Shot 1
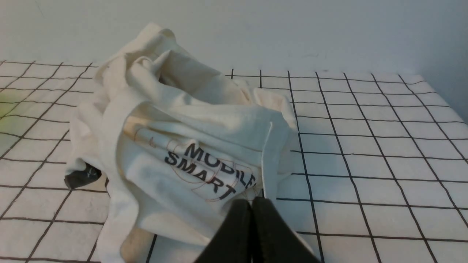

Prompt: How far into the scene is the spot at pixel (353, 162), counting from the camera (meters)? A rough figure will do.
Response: 0.40

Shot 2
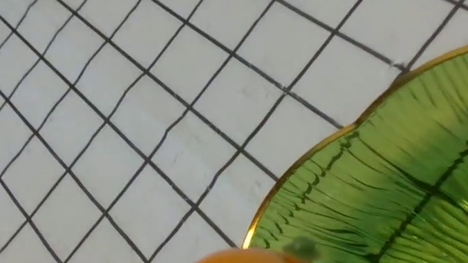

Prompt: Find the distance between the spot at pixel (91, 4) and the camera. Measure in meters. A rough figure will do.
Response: 0.47

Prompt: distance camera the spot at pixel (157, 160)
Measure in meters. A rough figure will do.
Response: 0.38

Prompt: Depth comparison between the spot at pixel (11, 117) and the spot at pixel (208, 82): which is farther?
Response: spot at pixel (11, 117)

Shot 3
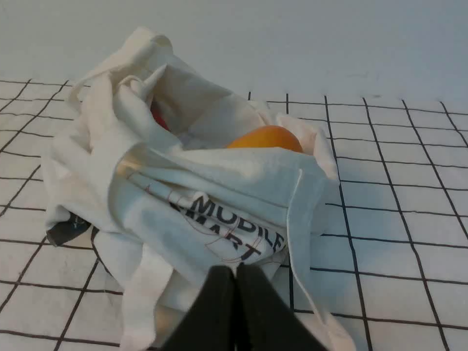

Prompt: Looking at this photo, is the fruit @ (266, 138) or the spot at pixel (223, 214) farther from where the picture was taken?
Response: fruit @ (266, 138)

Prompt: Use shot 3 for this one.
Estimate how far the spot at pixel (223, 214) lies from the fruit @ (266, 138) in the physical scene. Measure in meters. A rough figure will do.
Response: 0.09

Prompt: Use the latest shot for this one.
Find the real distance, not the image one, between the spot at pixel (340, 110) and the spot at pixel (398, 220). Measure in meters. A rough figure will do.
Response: 0.21

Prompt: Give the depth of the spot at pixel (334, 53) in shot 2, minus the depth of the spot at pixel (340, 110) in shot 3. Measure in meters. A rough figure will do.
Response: -0.22

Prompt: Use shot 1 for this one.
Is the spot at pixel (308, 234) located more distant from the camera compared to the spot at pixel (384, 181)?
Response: no

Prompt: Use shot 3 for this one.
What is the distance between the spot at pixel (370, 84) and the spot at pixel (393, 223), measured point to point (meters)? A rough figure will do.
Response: 0.26

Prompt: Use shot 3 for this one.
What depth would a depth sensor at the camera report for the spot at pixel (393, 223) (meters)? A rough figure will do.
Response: 0.40

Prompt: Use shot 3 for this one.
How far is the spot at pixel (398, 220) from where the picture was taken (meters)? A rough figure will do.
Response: 0.40

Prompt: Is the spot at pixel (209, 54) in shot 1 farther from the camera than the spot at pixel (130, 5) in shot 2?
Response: yes

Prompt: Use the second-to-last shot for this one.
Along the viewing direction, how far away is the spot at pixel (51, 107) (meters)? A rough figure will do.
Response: 0.45

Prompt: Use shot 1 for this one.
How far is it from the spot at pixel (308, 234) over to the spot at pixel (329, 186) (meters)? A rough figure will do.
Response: 0.07

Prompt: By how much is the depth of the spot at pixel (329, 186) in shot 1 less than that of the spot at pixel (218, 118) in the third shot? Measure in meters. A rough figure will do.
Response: 0.07

